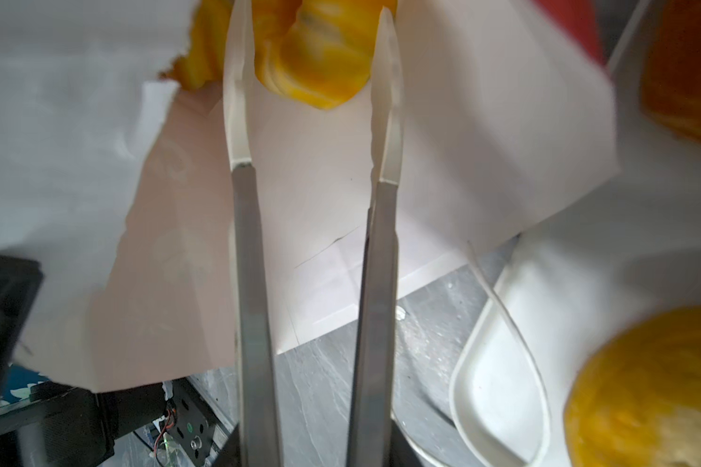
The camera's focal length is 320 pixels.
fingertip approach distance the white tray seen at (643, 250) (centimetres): 5.2
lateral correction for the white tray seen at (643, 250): right
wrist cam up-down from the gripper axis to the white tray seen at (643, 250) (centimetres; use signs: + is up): 3.1
